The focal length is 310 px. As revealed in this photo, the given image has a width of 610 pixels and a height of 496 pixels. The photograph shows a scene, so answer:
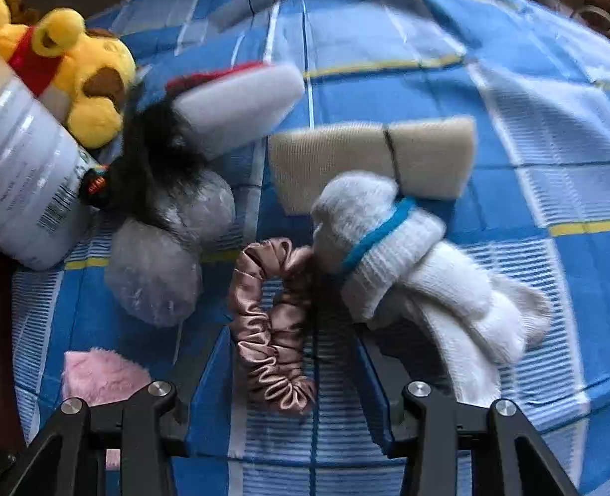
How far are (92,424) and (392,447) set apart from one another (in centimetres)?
8.1

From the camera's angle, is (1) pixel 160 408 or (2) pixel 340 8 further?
(2) pixel 340 8

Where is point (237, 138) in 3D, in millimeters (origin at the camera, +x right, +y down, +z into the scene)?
(-30, -50, 130)

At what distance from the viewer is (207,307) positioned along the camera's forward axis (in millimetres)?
157

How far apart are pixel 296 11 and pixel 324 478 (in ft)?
1.423

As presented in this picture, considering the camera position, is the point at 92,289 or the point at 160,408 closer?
the point at 160,408

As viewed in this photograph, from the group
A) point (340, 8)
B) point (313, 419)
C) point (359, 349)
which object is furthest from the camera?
point (340, 8)

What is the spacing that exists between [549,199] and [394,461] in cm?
17.0

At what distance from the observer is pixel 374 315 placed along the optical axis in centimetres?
12.1

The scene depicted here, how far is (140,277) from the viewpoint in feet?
0.445

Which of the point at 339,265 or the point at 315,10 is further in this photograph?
the point at 315,10

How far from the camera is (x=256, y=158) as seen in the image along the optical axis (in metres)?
0.195

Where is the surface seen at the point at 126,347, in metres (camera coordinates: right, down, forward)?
(-0.106, 0.060, 0.154)

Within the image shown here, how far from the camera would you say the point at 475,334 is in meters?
0.101

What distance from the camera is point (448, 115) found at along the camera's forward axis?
0.599ft

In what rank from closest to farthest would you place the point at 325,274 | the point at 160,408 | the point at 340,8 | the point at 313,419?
1. the point at 160,408
2. the point at 313,419
3. the point at 325,274
4. the point at 340,8

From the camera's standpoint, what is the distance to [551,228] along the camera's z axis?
0.136m

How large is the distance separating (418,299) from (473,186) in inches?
3.77

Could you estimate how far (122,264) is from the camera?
0.453ft

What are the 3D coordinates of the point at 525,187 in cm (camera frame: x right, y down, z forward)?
(13.6, -3.7, 15.0)

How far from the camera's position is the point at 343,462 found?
11.0 centimetres

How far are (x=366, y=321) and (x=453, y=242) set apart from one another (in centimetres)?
7.0

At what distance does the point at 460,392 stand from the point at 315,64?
0.834 ft
